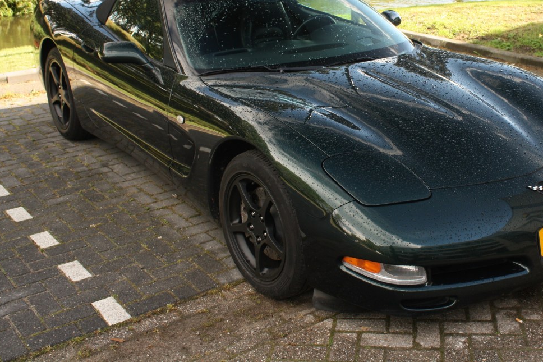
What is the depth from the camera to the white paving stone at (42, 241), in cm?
394.5
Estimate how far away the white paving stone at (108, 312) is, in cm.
319.3
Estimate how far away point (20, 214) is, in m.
4.301
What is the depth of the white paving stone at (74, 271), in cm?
357.6
